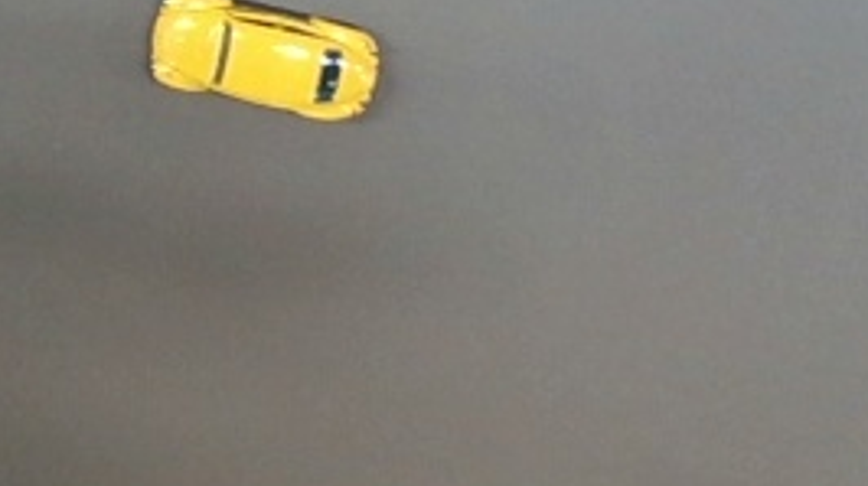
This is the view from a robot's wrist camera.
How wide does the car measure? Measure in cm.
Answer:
4
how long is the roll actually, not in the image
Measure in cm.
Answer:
Not in view
